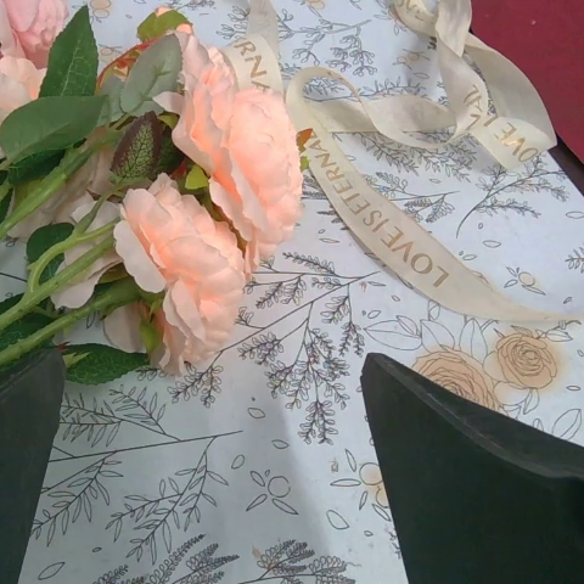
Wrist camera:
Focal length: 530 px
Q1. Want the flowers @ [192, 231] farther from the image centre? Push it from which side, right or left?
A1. Right

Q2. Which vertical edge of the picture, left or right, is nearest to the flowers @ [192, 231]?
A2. Left

